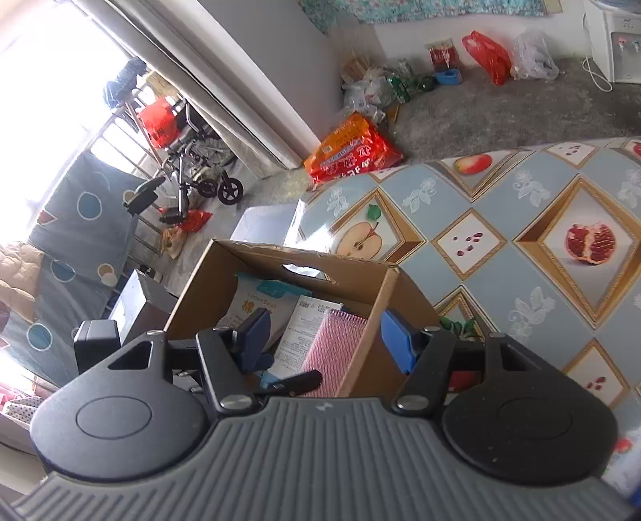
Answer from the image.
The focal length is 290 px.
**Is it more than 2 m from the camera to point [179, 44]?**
no

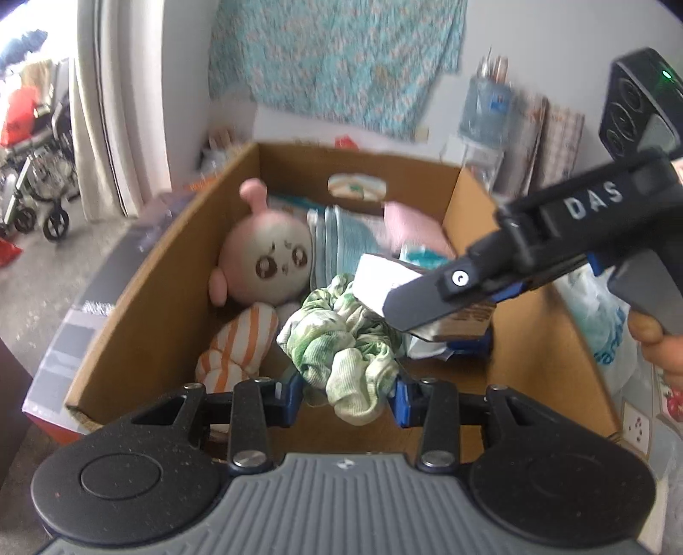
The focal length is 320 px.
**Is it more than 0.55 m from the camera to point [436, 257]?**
no

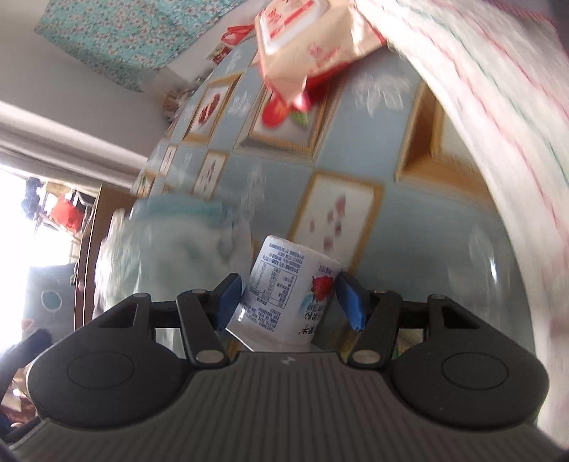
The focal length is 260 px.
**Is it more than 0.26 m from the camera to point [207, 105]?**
yes

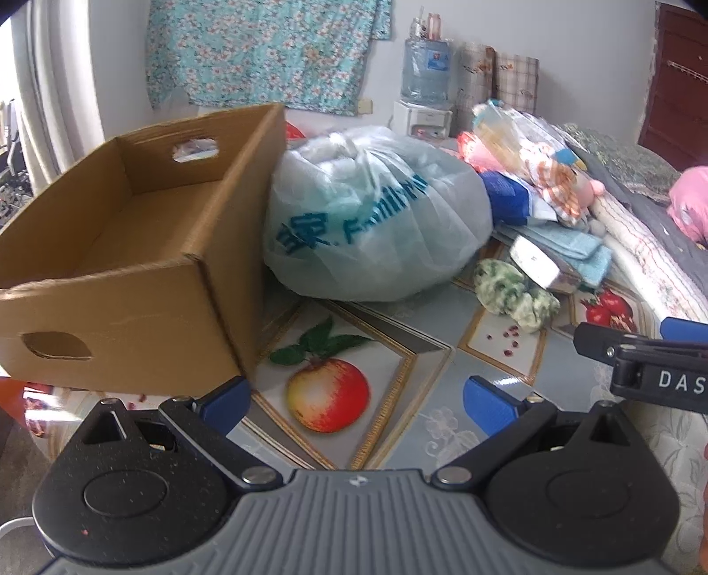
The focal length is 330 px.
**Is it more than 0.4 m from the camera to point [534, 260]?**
no

